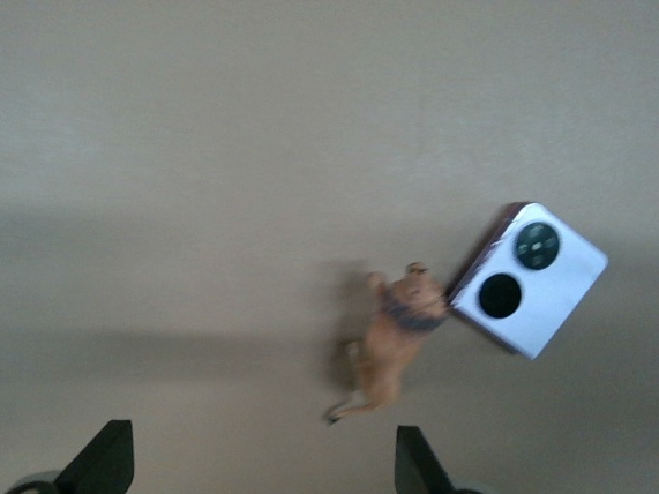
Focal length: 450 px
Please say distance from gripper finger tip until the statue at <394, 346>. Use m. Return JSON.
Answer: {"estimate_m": 0.114}
